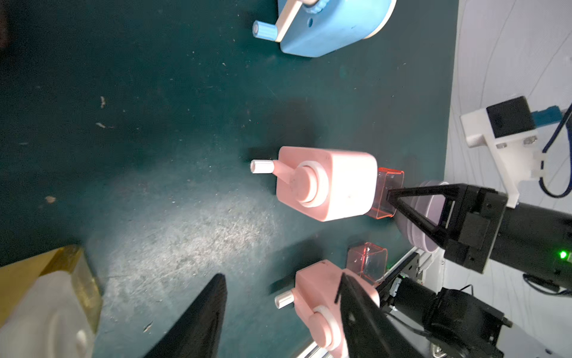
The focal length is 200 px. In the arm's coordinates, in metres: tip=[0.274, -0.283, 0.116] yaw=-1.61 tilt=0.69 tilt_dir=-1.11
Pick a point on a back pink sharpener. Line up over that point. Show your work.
Back pink sharpener: at (326, 182)
Where the gripper would land: (214, 219)
Gap right in the image ≈ 0.064 m
Gap up in the image ≈ 0.036 m
Image right, in the arm's axes = (cos(yaw), sin(yaw)) = (cos(-1.61), sin(-1.61)) = (-0.039, -0.999)
Image up, in the arm's axes = (-sin(yaw), cos(yaw)) = (0.999, -0.039)
Move = gap right × image right + gap up × image up = 0.064 × (-0.039, -0.999) + 0.036 × (0.999, -0.039) = (0.033, -0.065) m
New position = tip + move = (0.274, -0.283) + (0.033, -0.065) = (0.307, -0.348) m
Length of the move = √(0.033² + (-0.065)²) = 0.073 m
Lined up already (within 0.02 m)? 0.073 ≥ 0.02, so no
